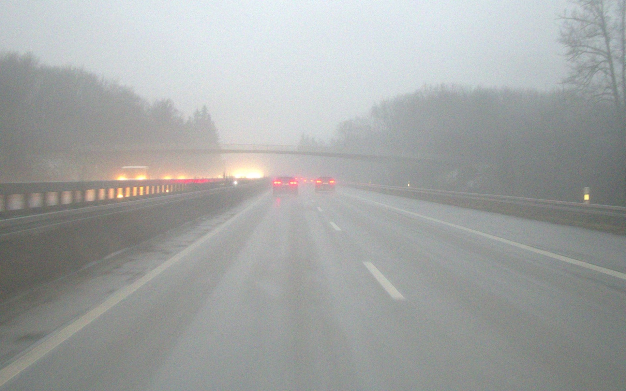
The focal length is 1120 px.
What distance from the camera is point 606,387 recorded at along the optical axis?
8253 millimetres

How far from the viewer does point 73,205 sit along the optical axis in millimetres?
21589

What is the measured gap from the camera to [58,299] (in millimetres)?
13214

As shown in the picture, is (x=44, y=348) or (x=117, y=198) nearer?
(x=44, y=348)

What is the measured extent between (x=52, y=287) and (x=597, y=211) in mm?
26153

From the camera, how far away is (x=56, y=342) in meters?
9.97

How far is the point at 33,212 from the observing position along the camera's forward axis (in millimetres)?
18531

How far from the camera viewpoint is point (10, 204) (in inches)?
681

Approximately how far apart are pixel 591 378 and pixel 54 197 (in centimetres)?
1314

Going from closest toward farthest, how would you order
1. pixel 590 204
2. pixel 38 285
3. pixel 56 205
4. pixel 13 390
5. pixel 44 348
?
1. pixel 13 390
2. pixel 44 348
3. pixel 38 285
4. pixel 56 205
5. pixel 590 204

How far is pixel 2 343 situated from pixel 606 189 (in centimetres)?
2941

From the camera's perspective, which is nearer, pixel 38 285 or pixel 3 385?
pixel 3 385

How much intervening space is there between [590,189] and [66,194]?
819 inches

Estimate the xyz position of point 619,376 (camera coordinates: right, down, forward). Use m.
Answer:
(2.40, 1.43, 8.69)

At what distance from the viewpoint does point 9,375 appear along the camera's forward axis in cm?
831

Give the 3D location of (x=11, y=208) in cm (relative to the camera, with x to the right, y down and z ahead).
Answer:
(-463, 26, 1727)

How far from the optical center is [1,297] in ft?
37.8

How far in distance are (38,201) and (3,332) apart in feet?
26.4

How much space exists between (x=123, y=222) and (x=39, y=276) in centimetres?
903

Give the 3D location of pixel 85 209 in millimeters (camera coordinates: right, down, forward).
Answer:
(-4603, 373, 22772)

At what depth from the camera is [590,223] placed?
3674 centimetres

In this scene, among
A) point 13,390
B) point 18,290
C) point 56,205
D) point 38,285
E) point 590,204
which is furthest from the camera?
point 590,204

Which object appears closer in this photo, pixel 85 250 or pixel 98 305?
pixel 98 305
